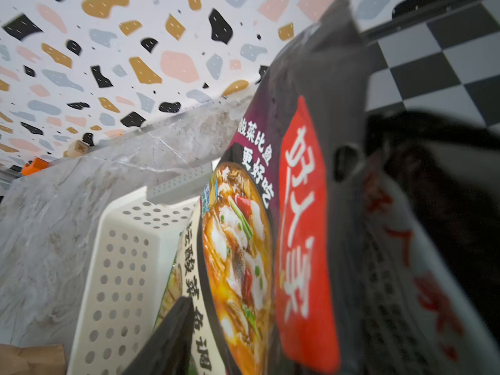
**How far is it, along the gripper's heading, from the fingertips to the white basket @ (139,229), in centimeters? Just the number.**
14.9

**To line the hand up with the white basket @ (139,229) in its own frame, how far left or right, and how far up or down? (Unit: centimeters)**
left: 12.3, down: 7.5

